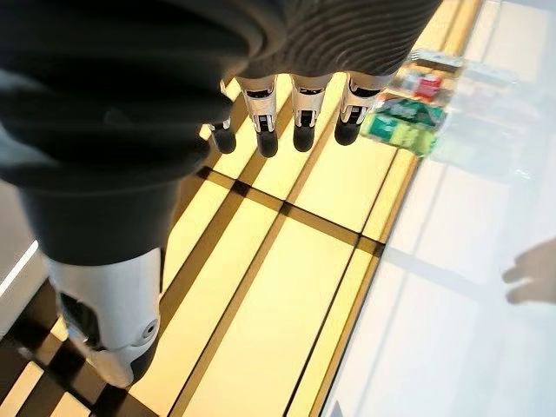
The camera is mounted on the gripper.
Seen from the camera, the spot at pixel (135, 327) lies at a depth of 3 in.
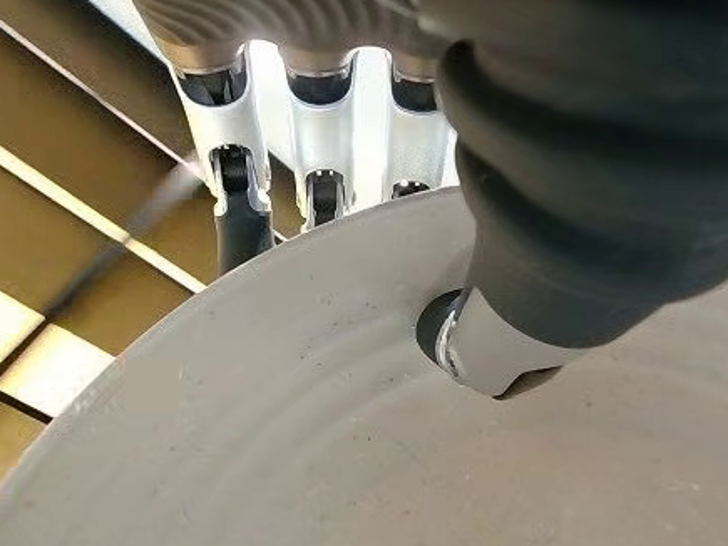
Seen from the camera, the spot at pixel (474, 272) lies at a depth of 3 in.
